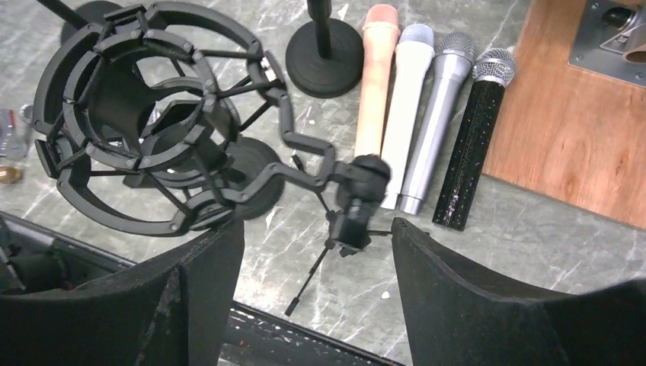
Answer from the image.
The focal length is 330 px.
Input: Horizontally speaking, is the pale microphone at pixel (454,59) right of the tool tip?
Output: yes
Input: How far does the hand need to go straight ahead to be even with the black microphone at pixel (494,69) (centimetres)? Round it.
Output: 28
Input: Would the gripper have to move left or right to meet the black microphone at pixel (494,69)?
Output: right
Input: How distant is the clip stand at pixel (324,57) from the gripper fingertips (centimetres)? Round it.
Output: 34
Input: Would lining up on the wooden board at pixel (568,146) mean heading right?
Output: yes
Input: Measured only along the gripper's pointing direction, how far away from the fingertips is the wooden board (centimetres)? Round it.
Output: 22
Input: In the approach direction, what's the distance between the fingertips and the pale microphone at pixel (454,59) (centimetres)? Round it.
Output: 30
